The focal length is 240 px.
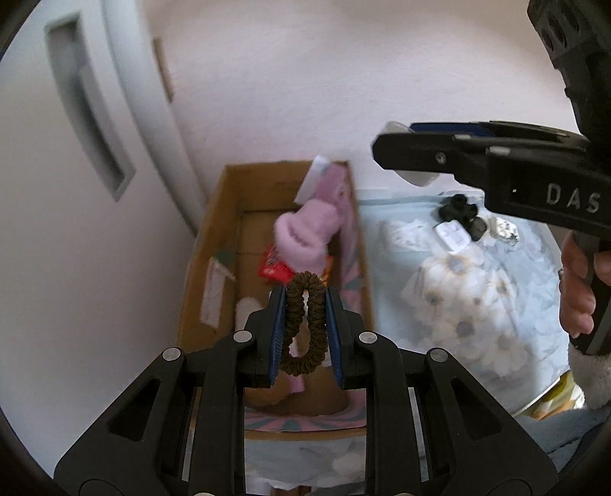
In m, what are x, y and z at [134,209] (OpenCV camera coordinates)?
(-0.199, -0.044, 0.220)

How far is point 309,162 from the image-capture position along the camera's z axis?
319mm

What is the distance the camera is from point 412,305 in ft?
0.971

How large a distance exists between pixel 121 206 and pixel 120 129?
0.300 feet

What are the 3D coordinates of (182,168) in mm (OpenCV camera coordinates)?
(-169, -109, 284)

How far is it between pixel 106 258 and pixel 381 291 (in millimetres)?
342

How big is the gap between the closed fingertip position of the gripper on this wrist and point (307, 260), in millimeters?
137

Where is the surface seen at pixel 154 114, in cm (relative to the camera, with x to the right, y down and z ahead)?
(-18.0, -15.9, 20.6)

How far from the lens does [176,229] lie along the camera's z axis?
0.320 metres

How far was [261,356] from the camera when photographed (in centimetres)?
7.3

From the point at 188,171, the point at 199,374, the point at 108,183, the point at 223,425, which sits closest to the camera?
the point at 223,425

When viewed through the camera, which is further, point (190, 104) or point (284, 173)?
point (284, 173)

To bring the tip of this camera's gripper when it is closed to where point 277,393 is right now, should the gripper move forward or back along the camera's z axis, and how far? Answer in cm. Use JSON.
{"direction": "forward", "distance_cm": 7.8}

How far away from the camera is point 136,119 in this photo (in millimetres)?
200

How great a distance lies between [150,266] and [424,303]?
1.226ft

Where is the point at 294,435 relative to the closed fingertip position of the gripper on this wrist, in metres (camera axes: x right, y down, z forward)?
(-0.007, 0.112, 0.008)

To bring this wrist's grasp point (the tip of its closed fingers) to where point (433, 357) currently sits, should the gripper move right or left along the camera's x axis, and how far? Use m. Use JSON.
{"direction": "right", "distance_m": 0.044}

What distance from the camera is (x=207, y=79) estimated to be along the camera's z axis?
0.205 m

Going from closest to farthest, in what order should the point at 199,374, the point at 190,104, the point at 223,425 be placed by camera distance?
the point at 223,425, the point at 199,374, the point at 190,104

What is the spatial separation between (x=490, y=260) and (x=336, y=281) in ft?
0.952

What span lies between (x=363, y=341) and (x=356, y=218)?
0.202 meters

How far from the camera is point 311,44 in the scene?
0.193 meters

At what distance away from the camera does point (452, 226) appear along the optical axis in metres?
0.355

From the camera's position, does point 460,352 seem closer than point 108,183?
No

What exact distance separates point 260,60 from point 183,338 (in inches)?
12.03

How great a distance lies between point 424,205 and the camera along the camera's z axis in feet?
1.285

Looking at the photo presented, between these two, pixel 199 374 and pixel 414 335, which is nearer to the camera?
pixel 199 374
